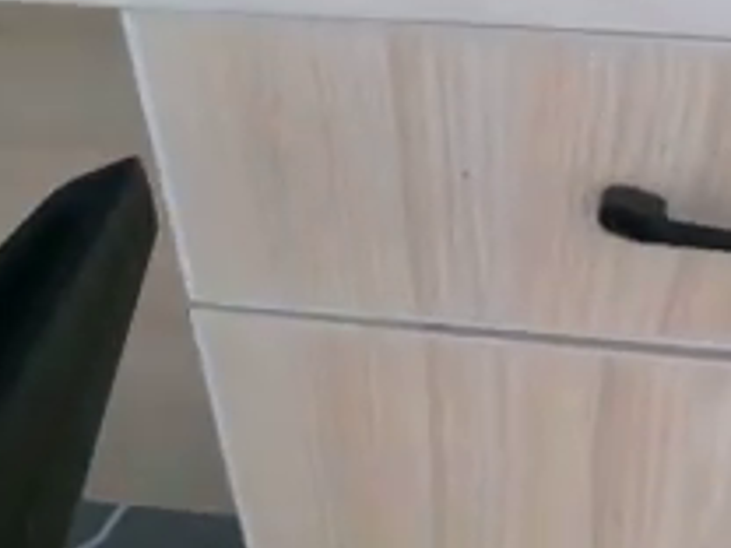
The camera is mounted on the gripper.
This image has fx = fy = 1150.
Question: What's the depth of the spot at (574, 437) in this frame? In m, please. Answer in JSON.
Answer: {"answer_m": 0.446}

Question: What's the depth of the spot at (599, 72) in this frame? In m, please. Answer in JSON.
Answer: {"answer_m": 0.347}

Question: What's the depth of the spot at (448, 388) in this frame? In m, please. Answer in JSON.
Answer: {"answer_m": 0.444}

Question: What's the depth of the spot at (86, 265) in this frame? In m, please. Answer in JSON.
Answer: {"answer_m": 0.108}

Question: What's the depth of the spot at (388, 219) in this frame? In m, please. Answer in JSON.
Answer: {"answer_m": 0.399}

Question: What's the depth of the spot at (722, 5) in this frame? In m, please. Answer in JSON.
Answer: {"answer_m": 0.324}

